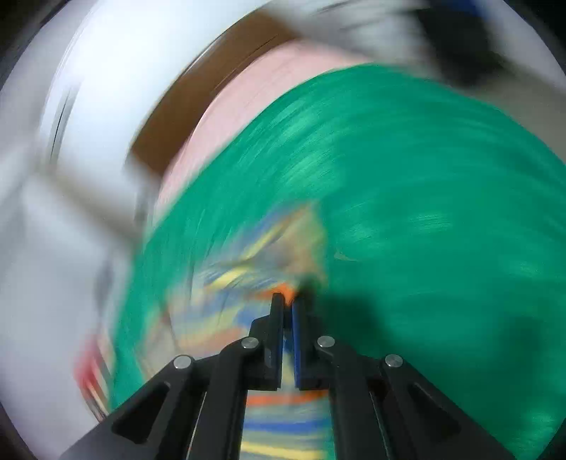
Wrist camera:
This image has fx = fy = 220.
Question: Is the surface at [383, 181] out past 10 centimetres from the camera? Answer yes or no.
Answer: Yes.

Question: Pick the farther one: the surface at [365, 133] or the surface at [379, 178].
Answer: I think the surface at [365, 133].

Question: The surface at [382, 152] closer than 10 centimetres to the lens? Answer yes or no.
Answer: No.

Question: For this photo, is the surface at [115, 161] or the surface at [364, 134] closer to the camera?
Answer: It looks like the surface at [364, 134] is nearer.

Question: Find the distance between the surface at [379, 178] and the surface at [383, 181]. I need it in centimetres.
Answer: Around 0.5 centimetres.

